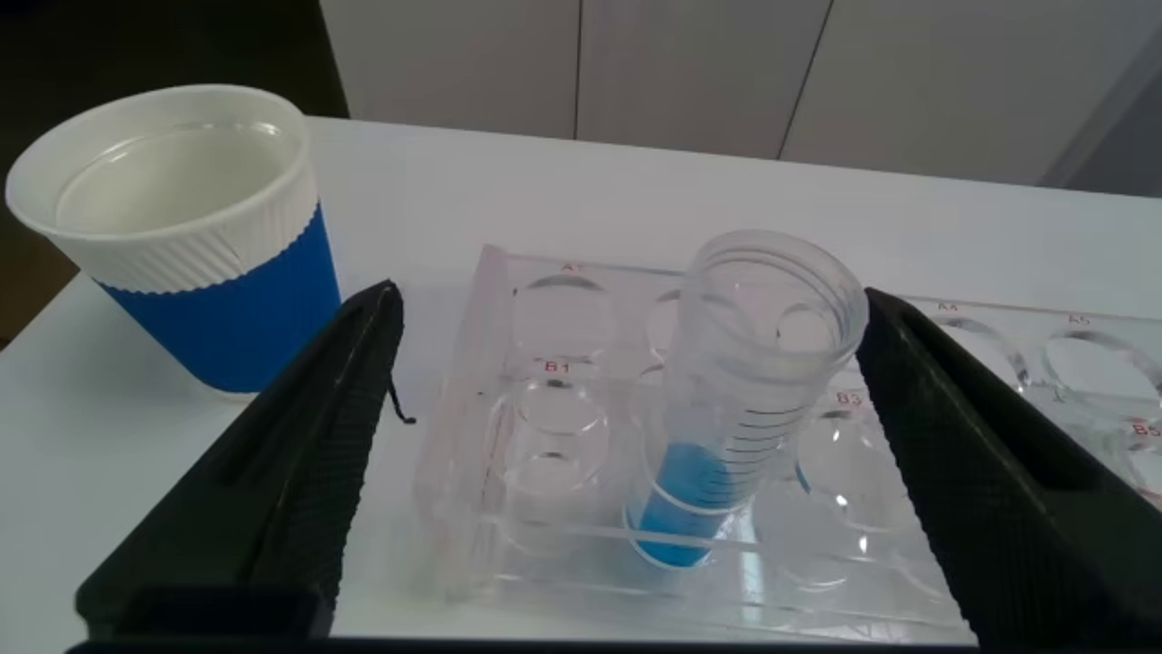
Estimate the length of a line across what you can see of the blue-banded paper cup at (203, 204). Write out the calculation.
Physical span ~ 7.7 cm
Edge pixels: (119, 300), (291, 106)
Span in the image = sqrt((291 - 119)**2 + (300 - 106)**2) = 259 px
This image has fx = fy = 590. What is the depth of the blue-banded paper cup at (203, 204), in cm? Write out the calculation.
Distance from the camera = focal length * physical span / span in the image = 590 * 7.7 / 259 = 17.5 cm
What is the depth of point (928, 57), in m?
0.83
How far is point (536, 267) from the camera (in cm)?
17.4
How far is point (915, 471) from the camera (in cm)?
9.3
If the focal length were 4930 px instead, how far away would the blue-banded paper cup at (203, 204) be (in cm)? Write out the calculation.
Distance from the camera = focal length * physical span / span in the image = 4930 * 7.7 / 259 = 146.6 cm
